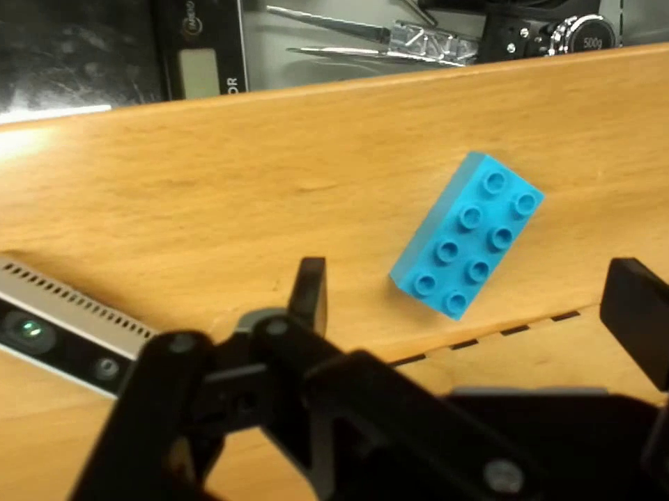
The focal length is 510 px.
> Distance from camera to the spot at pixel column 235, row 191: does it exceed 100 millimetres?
Yes.
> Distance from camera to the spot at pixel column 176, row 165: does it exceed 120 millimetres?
Yes.
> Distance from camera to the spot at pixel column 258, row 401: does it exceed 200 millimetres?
No.
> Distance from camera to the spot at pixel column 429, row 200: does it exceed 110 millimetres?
Yes.
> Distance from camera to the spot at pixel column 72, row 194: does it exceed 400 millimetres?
No.
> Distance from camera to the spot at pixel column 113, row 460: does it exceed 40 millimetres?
Yes.
